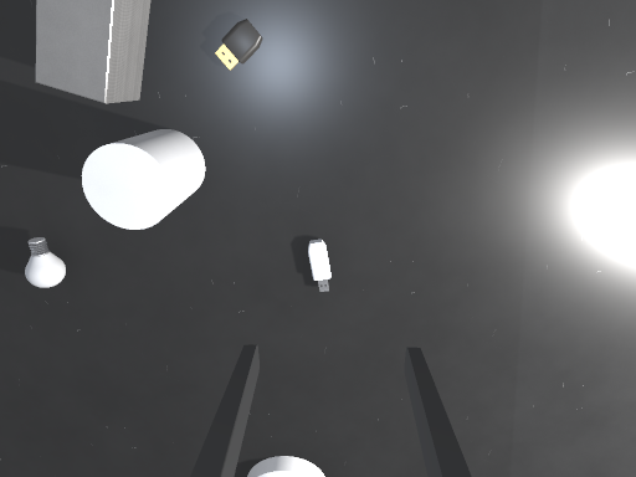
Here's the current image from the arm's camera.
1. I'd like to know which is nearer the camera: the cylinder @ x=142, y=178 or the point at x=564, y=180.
cylinder @ x=142, y=178
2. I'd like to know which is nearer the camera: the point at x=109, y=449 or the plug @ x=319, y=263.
plug @ x=319, y=263
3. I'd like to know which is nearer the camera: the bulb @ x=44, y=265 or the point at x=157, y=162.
point at x=157, y=162
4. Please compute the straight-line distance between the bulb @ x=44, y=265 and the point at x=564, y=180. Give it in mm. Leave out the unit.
409
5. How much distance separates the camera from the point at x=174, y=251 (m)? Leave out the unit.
0.319
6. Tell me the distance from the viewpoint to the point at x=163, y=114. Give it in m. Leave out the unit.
0.277
